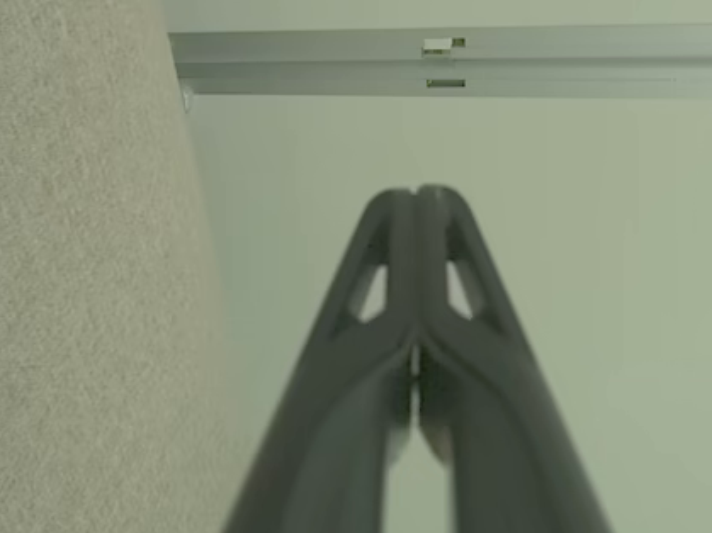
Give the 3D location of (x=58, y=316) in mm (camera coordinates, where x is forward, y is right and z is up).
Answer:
(294, -101, -17)

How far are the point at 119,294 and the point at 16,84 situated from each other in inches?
4.27

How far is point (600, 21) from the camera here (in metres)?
0.621

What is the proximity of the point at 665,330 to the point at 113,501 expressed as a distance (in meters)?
0.621

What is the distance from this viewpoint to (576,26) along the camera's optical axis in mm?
629

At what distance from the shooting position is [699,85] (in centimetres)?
64.2

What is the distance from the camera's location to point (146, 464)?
1.229ft

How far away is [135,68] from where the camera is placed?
13.79 inches

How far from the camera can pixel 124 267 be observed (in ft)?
1.137

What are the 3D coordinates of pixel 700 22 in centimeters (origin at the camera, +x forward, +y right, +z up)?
(60.5, 26.3, 18.4)

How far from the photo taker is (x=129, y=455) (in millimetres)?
356

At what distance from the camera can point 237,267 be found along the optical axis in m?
0.864

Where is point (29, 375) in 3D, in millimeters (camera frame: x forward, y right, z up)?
(278, -104, -35)

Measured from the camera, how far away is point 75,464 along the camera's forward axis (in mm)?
311

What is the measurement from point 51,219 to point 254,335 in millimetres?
633

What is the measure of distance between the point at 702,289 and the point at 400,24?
0.379 meters
